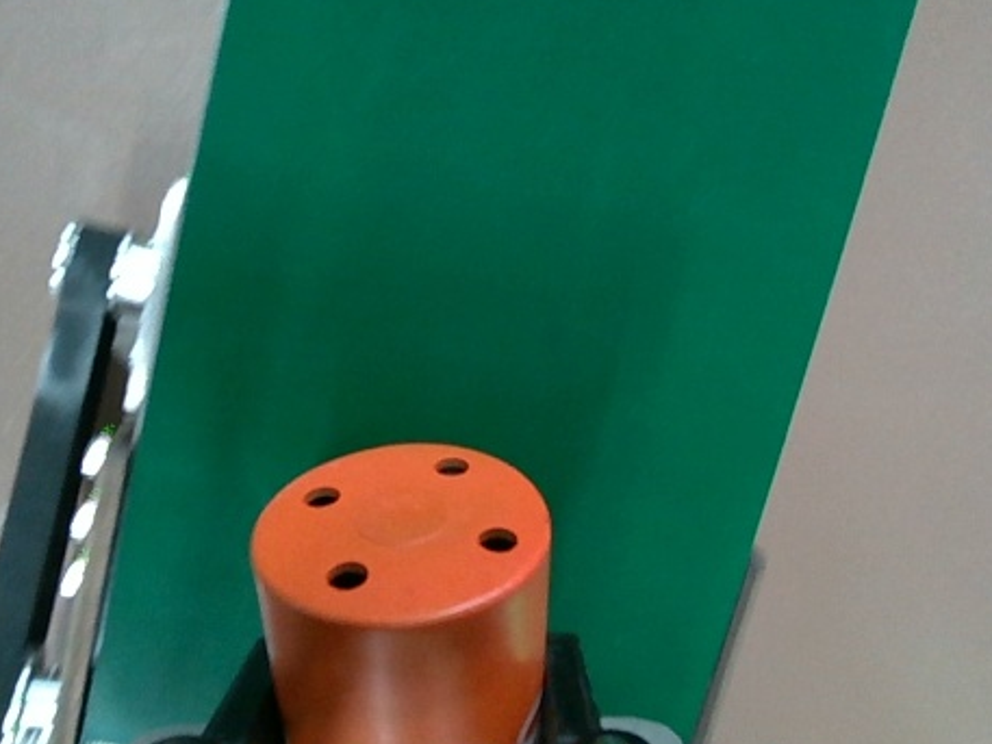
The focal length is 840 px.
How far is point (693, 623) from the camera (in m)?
0.208
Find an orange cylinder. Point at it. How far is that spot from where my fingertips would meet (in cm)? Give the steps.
Where the fingertips would meet: at (418, 681), depth ≈ 16.4 cm
Orange cylinder: at (400, 558), depth ≈ 12.1 cm
Forward = object depth - fingertip depth = 12.1 - 16.4 = -4.3 cm
Right of the fingertips ≈ 0.0 cm
Down from the fingertips ≈ -3.4 cm
Straight-line distance = sqrt(forward^2 + right^2 + down^2) = sqrt((-4.3)^2 + 0.0^2 + (-3.4)^2) = 5.5 cm
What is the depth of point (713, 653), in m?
0.210
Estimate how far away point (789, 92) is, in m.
0.188
